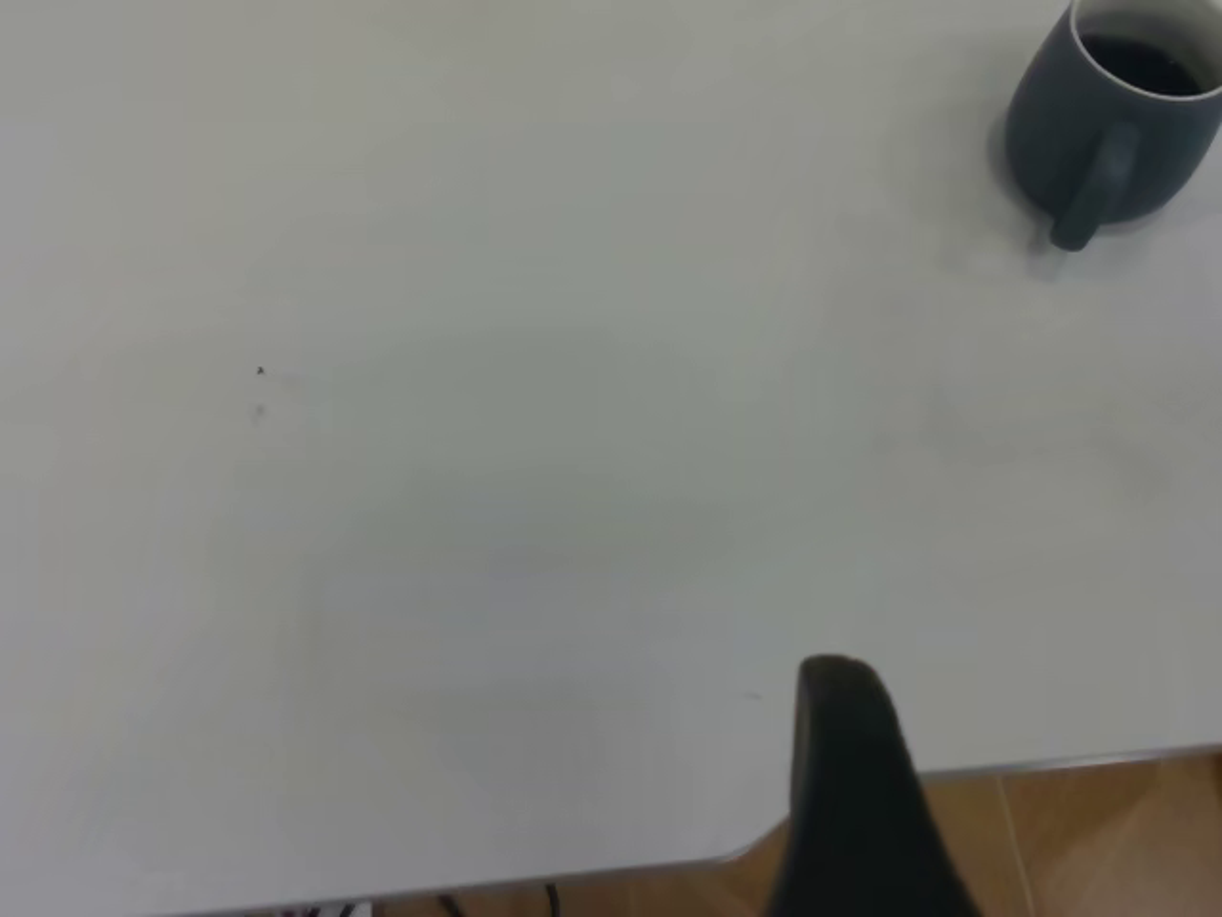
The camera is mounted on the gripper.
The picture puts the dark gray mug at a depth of 0.517 metres.
